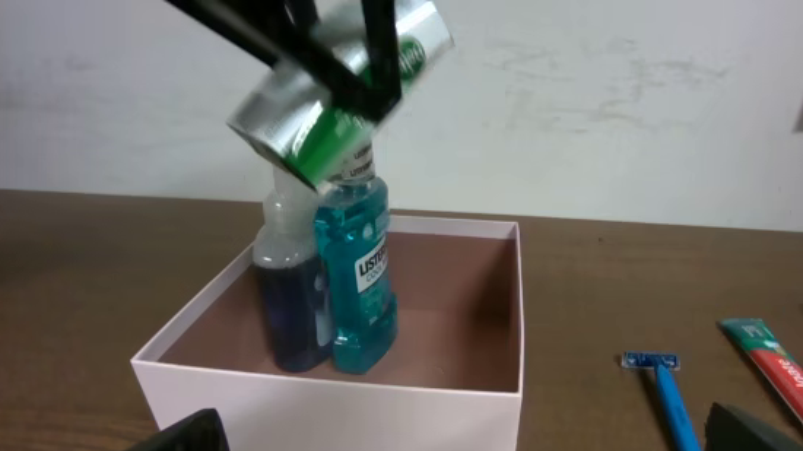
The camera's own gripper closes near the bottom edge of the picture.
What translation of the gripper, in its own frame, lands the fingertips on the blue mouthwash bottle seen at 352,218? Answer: 2.6 inches to the left, 1.1 inches down, 8.4 inches forward
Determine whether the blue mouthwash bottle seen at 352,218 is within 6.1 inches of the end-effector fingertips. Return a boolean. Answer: False
